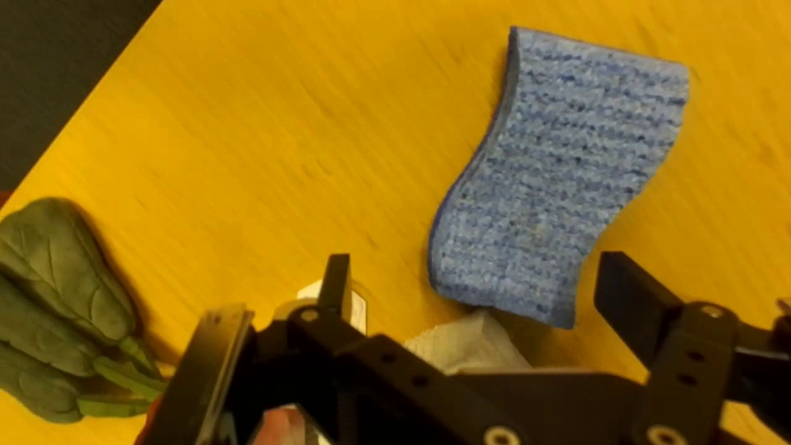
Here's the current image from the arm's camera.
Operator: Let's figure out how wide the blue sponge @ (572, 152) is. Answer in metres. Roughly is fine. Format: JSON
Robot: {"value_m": 0.06}
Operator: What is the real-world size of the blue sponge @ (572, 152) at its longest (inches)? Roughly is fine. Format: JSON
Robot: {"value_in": 4}
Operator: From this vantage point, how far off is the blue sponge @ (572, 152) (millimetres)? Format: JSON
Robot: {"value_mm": 168}
